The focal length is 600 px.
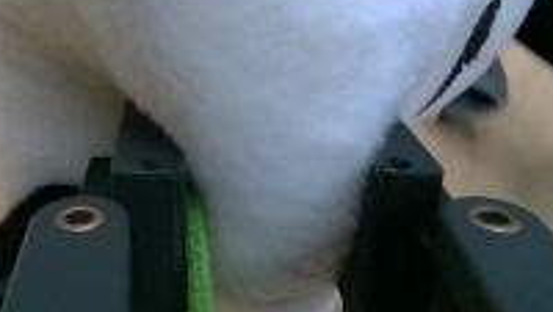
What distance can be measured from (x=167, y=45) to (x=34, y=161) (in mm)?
58

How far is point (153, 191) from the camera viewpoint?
0.08 m

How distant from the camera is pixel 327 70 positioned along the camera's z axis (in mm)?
81

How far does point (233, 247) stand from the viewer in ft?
0.31

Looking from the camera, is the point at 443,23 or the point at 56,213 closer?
the point at 56,213

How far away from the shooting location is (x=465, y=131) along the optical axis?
1.325 ft

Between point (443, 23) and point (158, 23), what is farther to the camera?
point (443, 23)

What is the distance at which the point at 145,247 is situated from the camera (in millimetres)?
82

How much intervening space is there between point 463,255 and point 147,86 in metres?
0.05

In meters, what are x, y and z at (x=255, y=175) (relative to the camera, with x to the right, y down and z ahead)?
(-0.003, 0.003, 0.087)

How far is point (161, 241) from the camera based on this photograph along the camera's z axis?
82 millimetres

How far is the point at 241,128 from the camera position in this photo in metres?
0.08

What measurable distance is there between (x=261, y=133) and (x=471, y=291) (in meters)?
0.03

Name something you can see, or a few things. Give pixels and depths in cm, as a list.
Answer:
- green strip [200,274]: 8.7 cm

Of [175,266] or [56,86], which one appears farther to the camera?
[56,86]

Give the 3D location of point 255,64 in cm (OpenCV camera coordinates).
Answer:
(-0.3, -1.2, 8.0)

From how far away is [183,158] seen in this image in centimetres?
8.7
